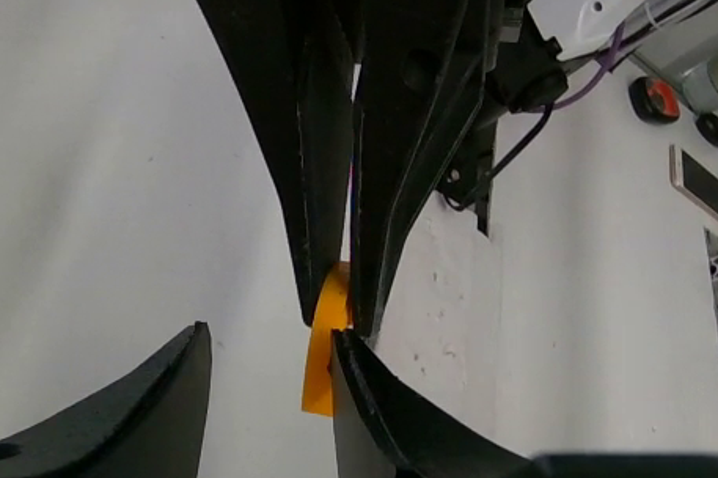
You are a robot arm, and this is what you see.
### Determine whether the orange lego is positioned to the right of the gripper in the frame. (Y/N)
Y.

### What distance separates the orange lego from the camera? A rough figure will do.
6 inches.

